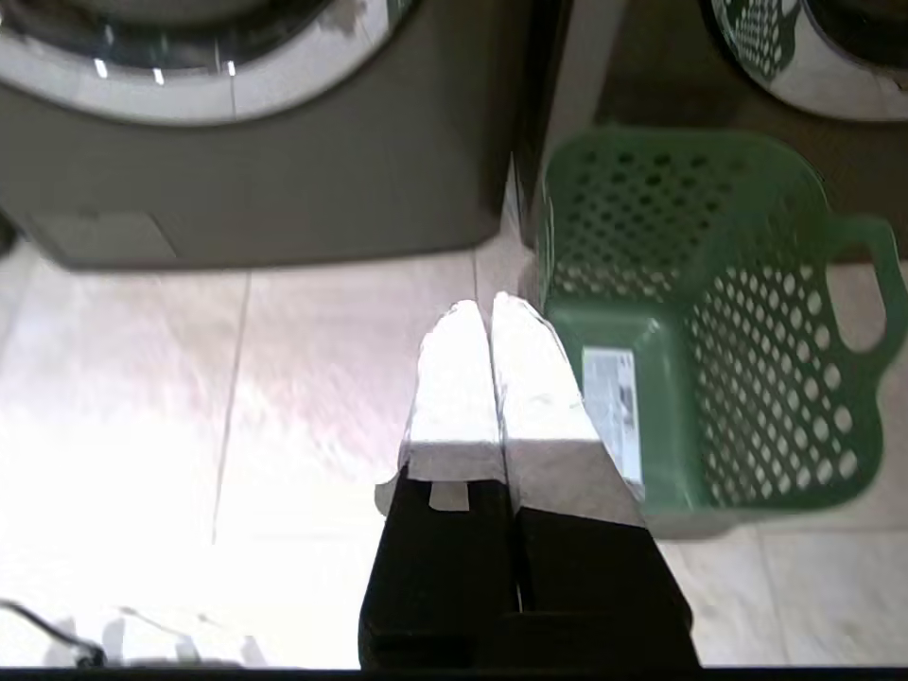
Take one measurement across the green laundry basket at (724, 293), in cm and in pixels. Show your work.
Physical size ≈ 42.0 cm
Endpoints: (720, 132), (730, 511)
Size in pixels = √((730 - 720)² + (511 - 132)²) = 379 px
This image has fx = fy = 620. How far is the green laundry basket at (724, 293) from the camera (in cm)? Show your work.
Distance = focal length · physical size / size in pixels = 620 · 42.0 / 379 = 68.7 cm
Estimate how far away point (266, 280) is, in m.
0.90
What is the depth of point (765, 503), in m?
0.62
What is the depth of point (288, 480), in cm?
76.6
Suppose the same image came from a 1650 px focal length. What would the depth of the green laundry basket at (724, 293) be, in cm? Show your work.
Distance = focal length · physical size / size in pixels = 1650 · 42.0 / 379 = 182.8 cm
